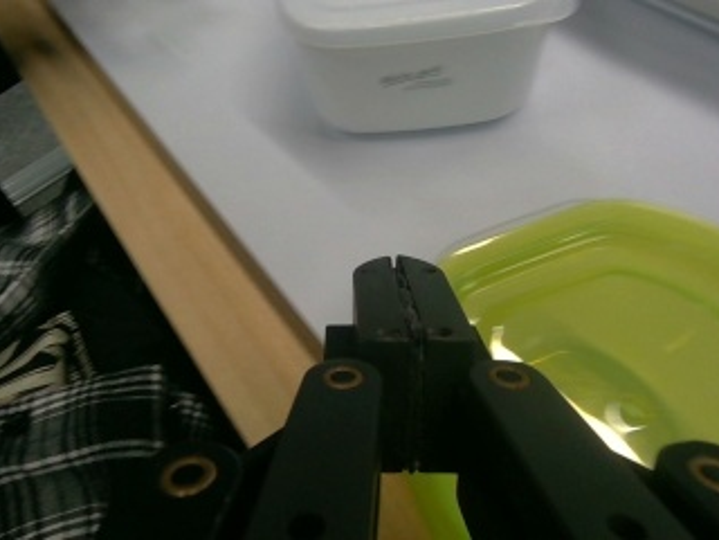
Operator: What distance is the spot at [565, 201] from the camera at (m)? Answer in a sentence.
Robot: It's about 0.21m away.
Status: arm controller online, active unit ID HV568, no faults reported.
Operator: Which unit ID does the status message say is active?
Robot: HV568
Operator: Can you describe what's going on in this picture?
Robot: A black gripper reaches over a white surface with a wooden edge. A shiny yellow-green plastic item lies on the right, and a white lidded container sits toward the back. Black-and-white plaid fabric is visible at the lower left.
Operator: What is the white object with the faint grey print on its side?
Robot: A lidded plastic container
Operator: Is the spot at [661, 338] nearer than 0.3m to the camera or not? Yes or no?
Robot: yes
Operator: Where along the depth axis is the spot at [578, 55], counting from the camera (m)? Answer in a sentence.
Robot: I'd estimate 0.25m.
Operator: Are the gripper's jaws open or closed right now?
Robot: Closed
